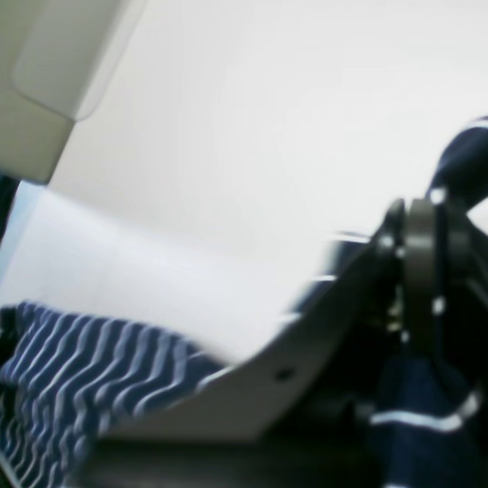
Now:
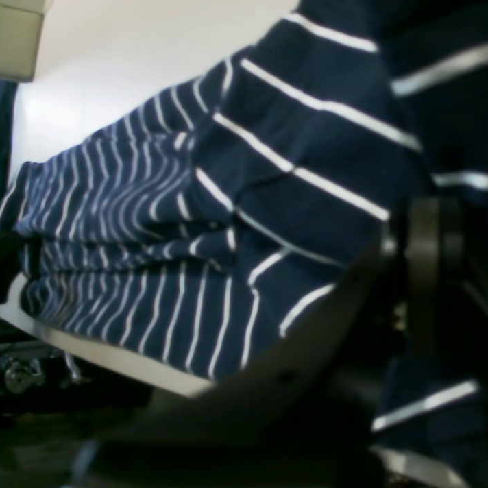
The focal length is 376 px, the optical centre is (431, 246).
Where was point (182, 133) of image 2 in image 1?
hidden
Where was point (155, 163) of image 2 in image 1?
hidden
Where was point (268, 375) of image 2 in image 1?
on the gripper
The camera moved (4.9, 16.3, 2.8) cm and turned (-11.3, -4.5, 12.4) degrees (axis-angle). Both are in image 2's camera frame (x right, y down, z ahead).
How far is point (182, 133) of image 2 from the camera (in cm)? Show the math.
Same point in image 1: hidden, so can't triangulate
Depth by eye: about 22.9 cm
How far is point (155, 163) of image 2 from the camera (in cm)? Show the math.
Same point in image 1: hidden, so can't triangulate
Depth by eye: about 24.7 cm
